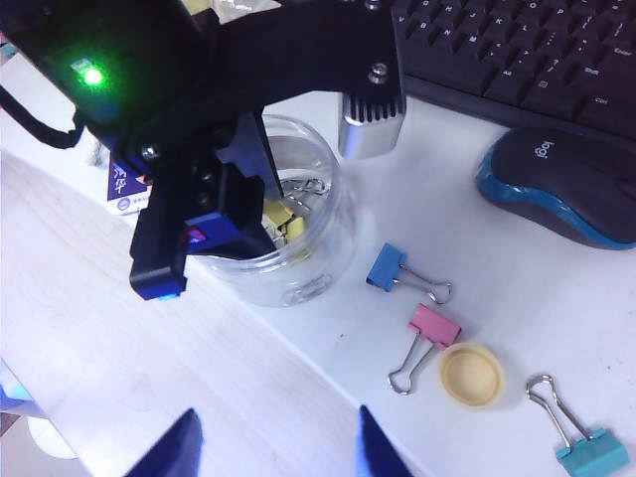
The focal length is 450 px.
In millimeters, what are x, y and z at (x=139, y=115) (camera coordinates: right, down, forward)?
(-67, -44, 164)

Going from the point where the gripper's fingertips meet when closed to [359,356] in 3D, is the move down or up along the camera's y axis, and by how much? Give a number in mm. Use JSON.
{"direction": "down", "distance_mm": 31}

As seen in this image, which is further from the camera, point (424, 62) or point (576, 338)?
point (424, 62)

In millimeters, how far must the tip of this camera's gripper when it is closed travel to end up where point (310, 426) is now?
226

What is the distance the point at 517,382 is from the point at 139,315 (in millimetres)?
288

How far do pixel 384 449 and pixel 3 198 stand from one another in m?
0.527

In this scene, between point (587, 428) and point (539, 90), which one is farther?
point (539, 90)

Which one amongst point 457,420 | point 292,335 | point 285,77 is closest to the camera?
point 285,77

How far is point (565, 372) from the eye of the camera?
0.232 m

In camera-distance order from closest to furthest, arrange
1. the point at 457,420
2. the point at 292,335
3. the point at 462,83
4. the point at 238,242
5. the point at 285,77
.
the point at 285,77, the point at 238,242, the point at 457,420, the point at 292,335, the point at 462,83

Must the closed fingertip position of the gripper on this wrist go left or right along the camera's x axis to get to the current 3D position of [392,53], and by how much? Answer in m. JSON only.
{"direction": "right", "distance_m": 0.033}

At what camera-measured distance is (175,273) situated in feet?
0.507

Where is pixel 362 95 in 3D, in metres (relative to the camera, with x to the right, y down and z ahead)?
(0.013, -0.049, 0.156)

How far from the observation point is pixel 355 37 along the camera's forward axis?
0.533 ft

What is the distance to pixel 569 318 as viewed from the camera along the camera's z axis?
24.3 cm

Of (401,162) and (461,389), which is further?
(401,162)

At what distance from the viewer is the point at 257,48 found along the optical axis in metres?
0.166

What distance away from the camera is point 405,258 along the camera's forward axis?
0.276 metres

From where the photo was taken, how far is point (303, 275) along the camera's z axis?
276mm

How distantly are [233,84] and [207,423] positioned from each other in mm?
250

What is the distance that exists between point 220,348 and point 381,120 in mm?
245

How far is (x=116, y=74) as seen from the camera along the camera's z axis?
0.495 feet

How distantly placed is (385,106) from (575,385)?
0.175m

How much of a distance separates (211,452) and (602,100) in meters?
0.337

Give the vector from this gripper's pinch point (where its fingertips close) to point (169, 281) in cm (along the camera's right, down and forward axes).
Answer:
(-4.3, -2.2, 5.8)

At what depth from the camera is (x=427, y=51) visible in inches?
12.76

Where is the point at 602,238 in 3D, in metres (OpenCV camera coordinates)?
(0.148, 0.001, 0.241)
